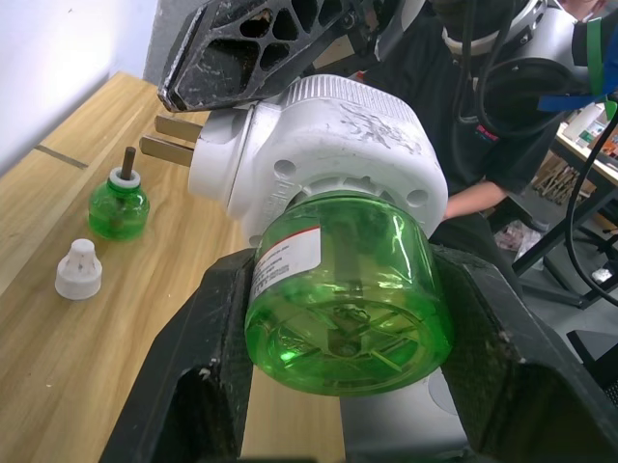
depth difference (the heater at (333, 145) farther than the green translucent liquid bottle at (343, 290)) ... 2.4 cm
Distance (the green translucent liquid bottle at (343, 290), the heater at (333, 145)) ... 3.9 cm
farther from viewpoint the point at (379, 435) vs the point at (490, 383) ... The point at (379, 435)
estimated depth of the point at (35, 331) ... 22.6 cm
